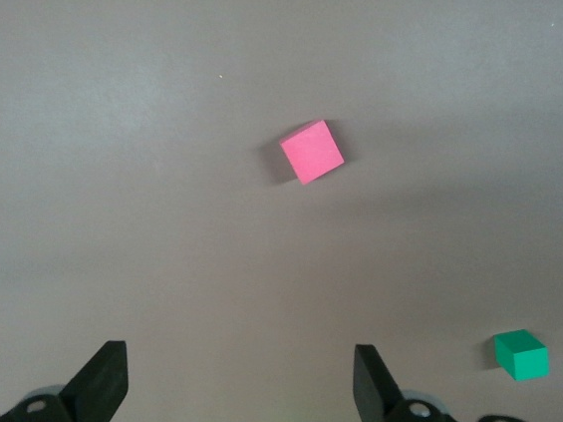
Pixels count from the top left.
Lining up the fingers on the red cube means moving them 0.069 metres to the right and 0.120 metres up.
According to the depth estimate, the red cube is 0.476 metres from the camera.
